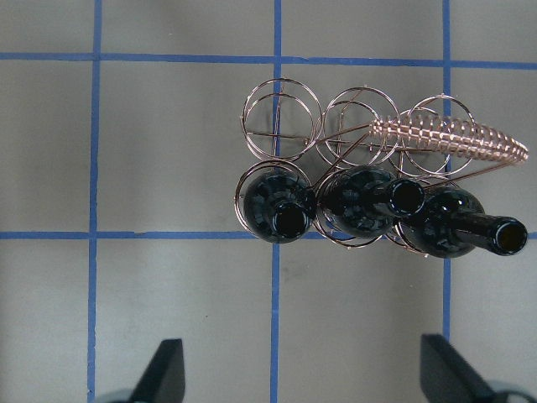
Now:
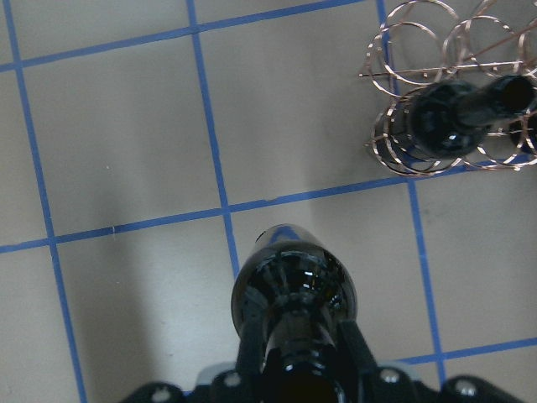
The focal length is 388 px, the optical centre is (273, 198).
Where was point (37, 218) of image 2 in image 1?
out of view
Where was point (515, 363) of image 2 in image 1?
out of view
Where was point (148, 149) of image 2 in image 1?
[27, 162]
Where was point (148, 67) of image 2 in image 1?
[44, 83]
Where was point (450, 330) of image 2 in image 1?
[289, 386]
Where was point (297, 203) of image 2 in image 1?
[165, 241]
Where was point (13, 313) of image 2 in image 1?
out of view
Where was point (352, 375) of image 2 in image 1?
on the gripper
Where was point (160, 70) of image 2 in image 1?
[55, 88]
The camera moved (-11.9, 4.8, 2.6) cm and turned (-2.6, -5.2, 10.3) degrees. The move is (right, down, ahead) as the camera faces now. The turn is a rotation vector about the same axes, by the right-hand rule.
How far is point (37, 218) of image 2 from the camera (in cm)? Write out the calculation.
In image 1: out of view, so can't triangulate
Estimated depth: about 52.4 cm
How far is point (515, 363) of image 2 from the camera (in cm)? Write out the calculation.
In image 1: out of view, so can't triangulate
Estimated depth: about 50.5 cm
